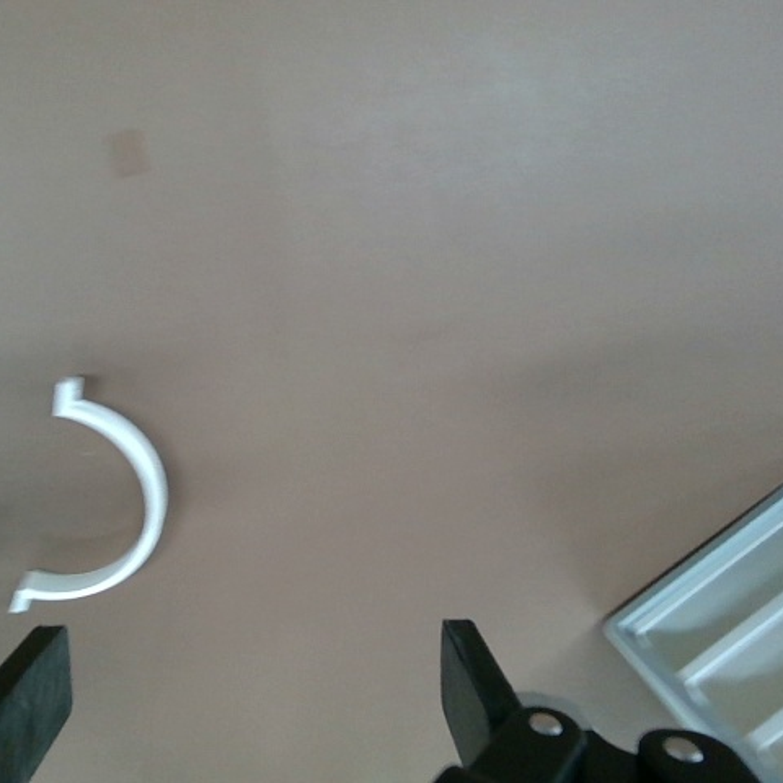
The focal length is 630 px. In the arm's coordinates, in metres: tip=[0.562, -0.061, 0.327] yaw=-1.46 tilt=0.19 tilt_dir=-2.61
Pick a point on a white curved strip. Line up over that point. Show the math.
White curved strip: pixel (41, 586)
Spot straight below the gripper: (250, 368)
Error right in the image ≈ -0.170 m
Error up in the image ≈ -0.166 m
Image right, in the arm's axes = (cos(yaw), sin(yaw)) = (cos(-1.46), sin(-1.46)) = (0.111, -0.994)
Image up, in the arm's axes = (-sin(yaw), cos(yaw)) = (0.994, 0.111)
Move = error right * image right + error up * image up = -0.170 * (0.111, -0.994) + (-0.166) * (0.994, 0.111) = (-0.184, 0.151) m
New position = tip + move = (0.562, -0.061) + (-0.184, 0.151) = (0.378, 0.090) m
Length of the move = sqrt((-0.184)^2 + 0.151^2) = 0.238 m
Lined up to begin with (within 0.02 m)? 0.238 >= 0.02, so no
